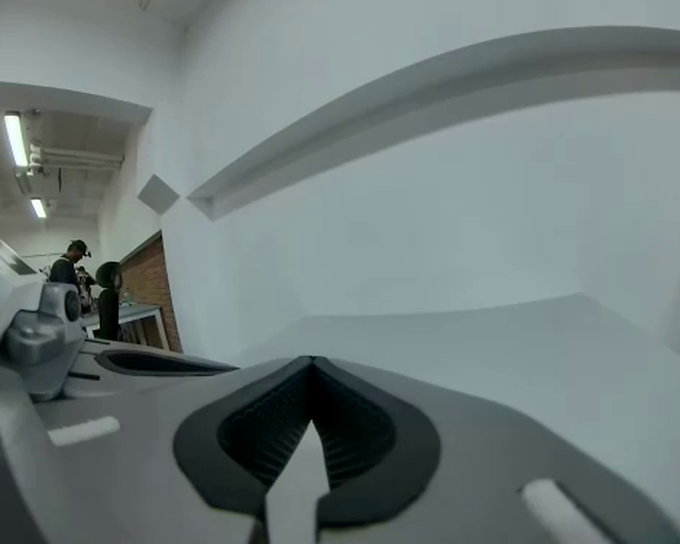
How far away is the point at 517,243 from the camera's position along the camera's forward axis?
21.28 inches

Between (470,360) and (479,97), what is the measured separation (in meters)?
0.723

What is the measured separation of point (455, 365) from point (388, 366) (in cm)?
13.6

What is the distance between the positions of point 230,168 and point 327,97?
0.547m

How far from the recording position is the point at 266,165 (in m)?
0.895

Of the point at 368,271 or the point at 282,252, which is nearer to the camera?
the point at 368,271

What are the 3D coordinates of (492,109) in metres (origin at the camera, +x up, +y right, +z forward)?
(0.469, 0.470, 0.483)

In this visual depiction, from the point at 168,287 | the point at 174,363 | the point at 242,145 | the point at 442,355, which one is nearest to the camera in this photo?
the point at 174,363

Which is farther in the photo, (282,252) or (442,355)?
(282,252)

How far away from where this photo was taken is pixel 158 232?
1374 mm

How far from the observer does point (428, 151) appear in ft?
1.967

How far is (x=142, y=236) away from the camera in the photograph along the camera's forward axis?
5.138ft

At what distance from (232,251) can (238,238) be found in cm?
9.3

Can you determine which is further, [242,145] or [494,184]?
[242,145]

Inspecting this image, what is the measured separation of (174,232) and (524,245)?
1.617 m

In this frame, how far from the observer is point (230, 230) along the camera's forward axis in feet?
3.555

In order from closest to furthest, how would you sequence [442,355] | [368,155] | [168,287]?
[442,355] < [368,155] < [168,287]

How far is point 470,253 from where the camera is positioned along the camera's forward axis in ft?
1.992

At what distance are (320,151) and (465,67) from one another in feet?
1.879

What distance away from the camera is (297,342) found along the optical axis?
0.660 m

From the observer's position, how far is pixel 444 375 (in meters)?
0.380

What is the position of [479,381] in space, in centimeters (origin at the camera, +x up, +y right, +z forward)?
(-19.3, 24.4, 33.5)

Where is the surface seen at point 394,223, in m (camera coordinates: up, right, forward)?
(0.156, 0.179, 0.696)
